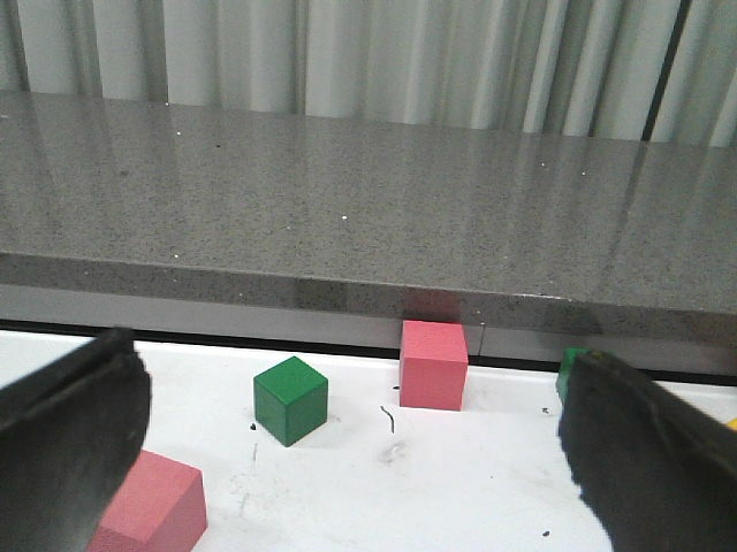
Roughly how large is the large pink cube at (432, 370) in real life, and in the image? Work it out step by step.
Real size ≈ 8.0 cm
Edges: (430, 407), (436, 323)
Size in pixels = √((436 - 430)² + (407 - 323)²) = 84 px
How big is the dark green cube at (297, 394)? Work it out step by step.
Real size ≈ 7.1 cm
Edges: (258, 420), (324, 377)
Size in pixels = √((324 - 258)² + (420 - 377)²) = 79 px
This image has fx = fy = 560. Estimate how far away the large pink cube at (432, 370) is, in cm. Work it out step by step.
Depth = focal length · real size / size in pixels = 560 · 8.0 / 84 = 53.3 cm
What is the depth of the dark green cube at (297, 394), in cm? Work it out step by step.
Depth = focal length · real size / size in pixels = 560 · 7.1 / 79 = 50.3 cm
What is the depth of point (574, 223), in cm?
72.2
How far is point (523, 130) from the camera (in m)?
1.128
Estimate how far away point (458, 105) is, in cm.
111.9
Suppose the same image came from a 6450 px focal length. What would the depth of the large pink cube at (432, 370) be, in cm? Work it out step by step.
Depth = focal length · real size / size in pixels = 6450 · 8.0 / 84 = 614.3 cm
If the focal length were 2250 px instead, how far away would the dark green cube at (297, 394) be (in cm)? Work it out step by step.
Depth = focal length · real size / size in pixels = 2250 · 7.1 / 79 = 202.2 cm
